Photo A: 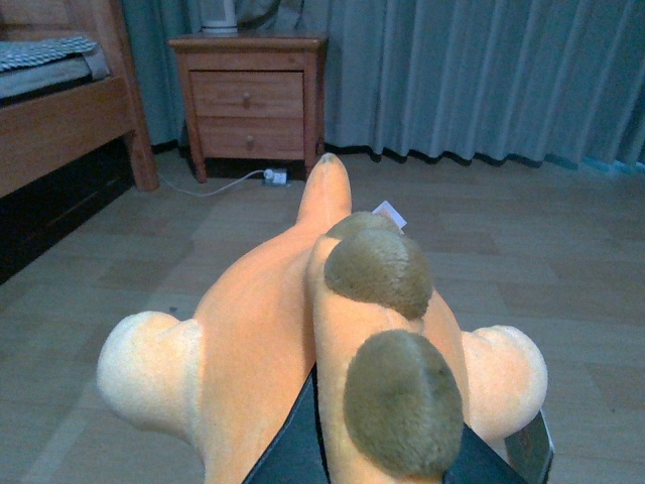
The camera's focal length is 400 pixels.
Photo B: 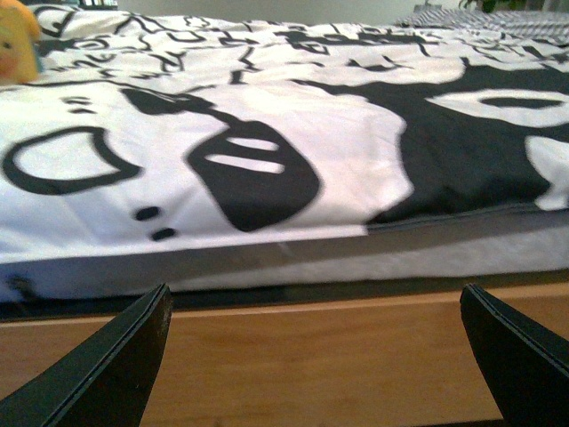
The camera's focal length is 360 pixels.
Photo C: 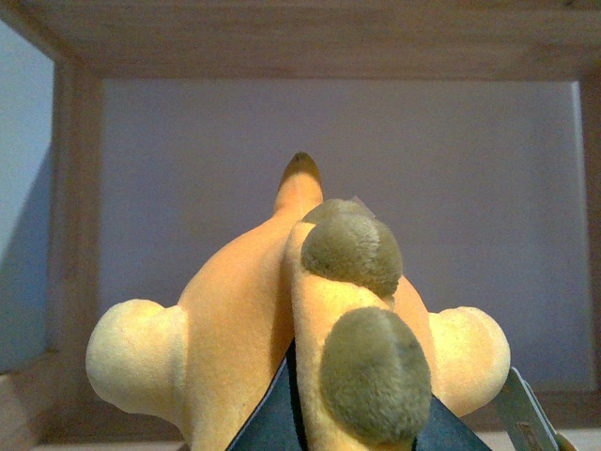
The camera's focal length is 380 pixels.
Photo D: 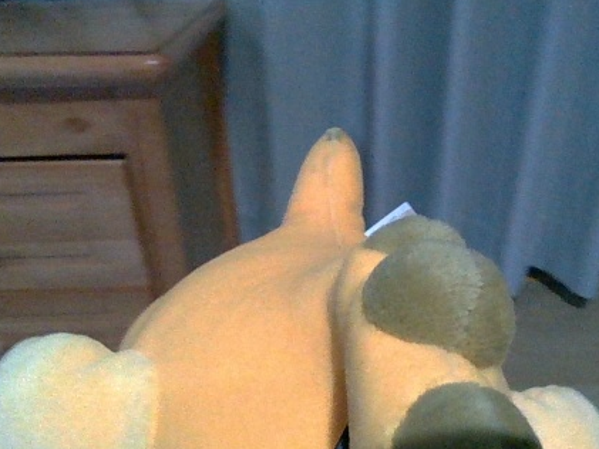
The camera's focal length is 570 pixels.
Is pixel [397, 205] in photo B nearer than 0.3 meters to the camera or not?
Yep.
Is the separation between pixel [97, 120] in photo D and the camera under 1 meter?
Yep.
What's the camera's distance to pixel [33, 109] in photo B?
Roughly 0.24 meters.
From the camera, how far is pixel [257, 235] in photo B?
Roughly 0.20 meters.
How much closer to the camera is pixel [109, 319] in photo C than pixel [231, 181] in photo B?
0.05 meters.
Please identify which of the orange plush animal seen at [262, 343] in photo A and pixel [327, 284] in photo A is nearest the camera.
Pixel [327, 284] in photo A.
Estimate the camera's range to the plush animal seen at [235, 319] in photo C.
Roughly 0.12 meters.
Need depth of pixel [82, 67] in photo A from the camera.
Roughly 1.13 meters.
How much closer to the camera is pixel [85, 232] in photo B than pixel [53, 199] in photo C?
0.20 meters.
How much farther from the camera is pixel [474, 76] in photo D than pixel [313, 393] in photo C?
0.73 meters.
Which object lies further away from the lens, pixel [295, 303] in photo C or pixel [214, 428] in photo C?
Pixel [214, 428] in photo C.
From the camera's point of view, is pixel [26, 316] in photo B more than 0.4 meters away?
Nope.
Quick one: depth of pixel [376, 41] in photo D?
Roughly 0.82 meters.
